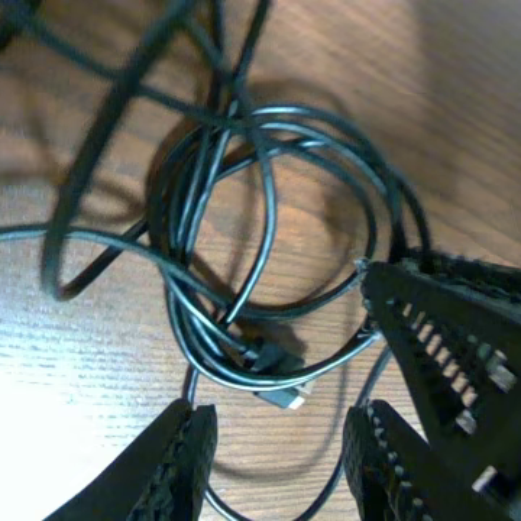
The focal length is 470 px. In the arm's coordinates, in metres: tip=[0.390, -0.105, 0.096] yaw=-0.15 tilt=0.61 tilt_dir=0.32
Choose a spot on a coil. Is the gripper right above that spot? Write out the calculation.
Coil: pixel (248, 230)
Where the gripper would land: (135, 301)
Gap right in the image: about 0.049 m
Gap up in the image: about 0.026 m
Image right, in the arm's axes = (cos(yaw), sin(yaw)) = (cos(-0.15), sin(-0.15)) = (0.989, -0.149)
Image up, in the arm's axes = (-sin(yaw), cos(yaw)) = (0.149, 0.989)
Move = gap right * image right + gap up * image up = 0.049 * (0.989, -0.149) + 0.026 * (0.149, 0.989) = (0.052, 0.018) m
New position = tip + move = (0.390, -0.105) + (0.052, 0.018) = (0.442, -0.087) m
Distance to move = sqrt(0.052^2 + 0.018^2) = 0.055 m
Lined up (within 0.02 m)? 0.055 >= 0.02, so no
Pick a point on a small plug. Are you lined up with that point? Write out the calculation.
Small plug: pixel (281, 397)
Where the gripper would land: (135, 301)
Gap right in the image: about 0.062 m
Gap up in the image: about -0.052 m
Image right, in the arm's axes = (cos(yaw), sin(yaw)) = (cos(-0.15), sin(-0.15)) = (0.989, -0.149)
Image up, in the arm's axes = (-sin(yaw), cos(yaw)) = (0.149, 0.989)
Move = gap right * image right + gap up * image up = 0.062 * (0.989, -0.149) + (-0.052) * (0.149, 0.989) = (0.054, -0.061) m
New position = tip + move = (0.390, -0.105) + (0.054, -0.061) = (0.444, -0.166) m
Distance to move = sqrt(0.054^2 + (-0.061)^2) = 0.081 m
Lined up (within 0.02 m)? 0.081 >= 0.02, so no
